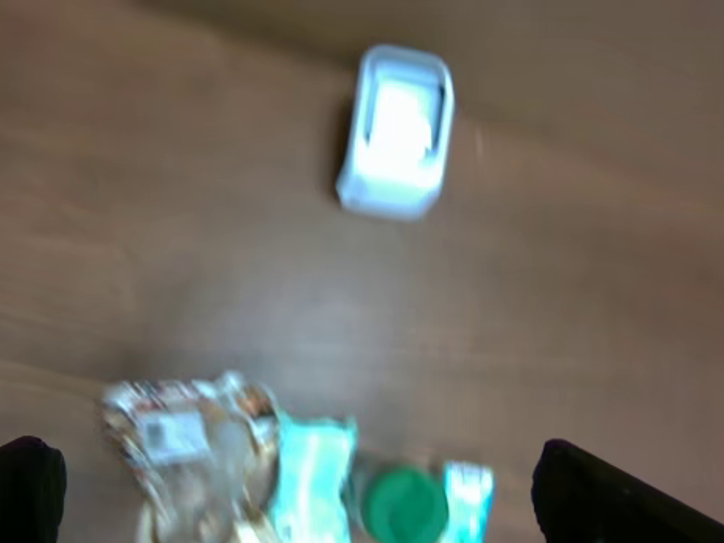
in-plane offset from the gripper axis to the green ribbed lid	8.6 cm to the right, 25.0 cm down.
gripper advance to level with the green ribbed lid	20.2 cm.
